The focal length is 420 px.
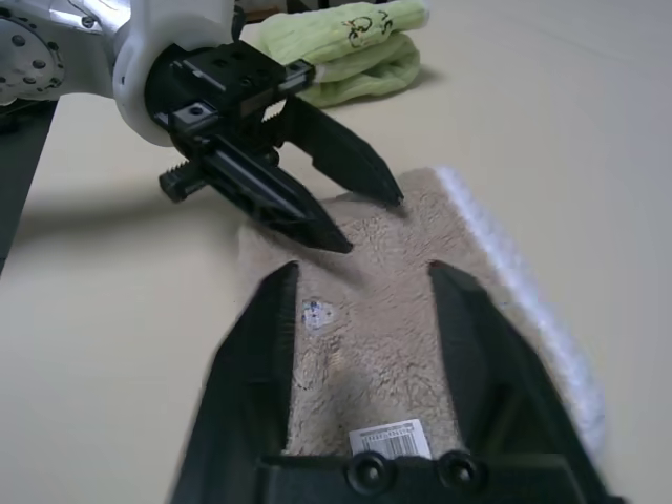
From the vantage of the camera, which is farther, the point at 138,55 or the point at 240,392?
the point at 138,55

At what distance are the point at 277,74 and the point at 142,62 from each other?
65mm

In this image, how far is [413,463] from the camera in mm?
64

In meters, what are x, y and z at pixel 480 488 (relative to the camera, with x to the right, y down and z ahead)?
(0.022, 0.035, 0.060)

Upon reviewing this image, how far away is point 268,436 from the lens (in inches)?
2.94

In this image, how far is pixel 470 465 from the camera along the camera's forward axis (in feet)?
0.204

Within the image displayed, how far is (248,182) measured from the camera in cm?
18.8

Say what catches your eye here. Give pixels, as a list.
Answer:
- towel (389, 314)

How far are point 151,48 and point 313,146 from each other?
0.310ft

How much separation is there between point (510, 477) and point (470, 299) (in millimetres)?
50

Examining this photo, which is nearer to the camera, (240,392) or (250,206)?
(240,392)

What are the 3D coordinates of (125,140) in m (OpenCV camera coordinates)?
(-0.183, -0.100, 0.367)

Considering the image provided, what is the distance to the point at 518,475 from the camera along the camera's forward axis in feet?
0.198

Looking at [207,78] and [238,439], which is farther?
[207,78]

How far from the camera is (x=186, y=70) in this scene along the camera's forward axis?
7.66 inches

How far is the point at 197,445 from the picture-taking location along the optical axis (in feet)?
0.221

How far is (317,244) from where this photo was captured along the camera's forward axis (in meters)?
0.196
